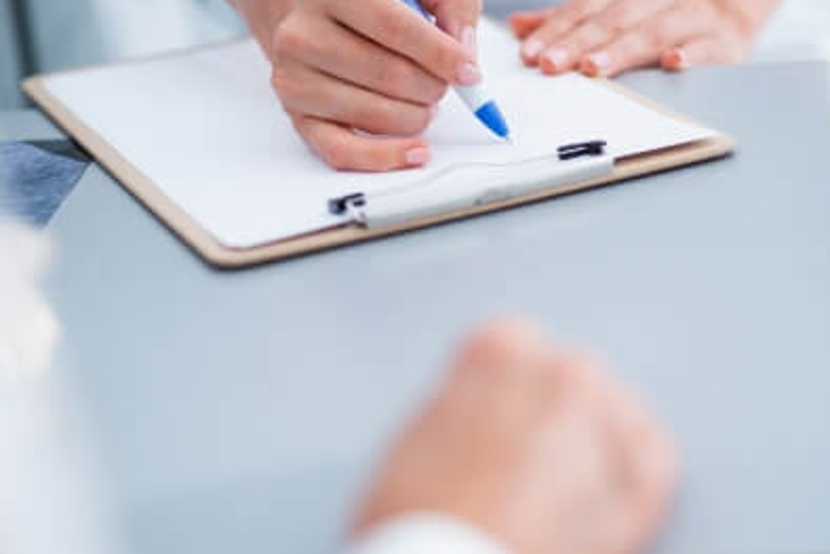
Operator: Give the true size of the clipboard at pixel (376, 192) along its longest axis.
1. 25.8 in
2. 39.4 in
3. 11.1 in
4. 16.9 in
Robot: 3
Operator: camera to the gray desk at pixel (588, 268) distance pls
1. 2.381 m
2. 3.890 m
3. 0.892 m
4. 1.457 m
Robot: 3
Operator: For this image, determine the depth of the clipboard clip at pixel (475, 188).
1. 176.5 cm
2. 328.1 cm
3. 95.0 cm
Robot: 3
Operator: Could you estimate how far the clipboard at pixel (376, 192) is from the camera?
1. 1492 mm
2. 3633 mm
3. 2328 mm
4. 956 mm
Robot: 4
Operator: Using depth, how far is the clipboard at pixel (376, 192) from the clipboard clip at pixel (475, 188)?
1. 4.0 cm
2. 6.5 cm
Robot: 1
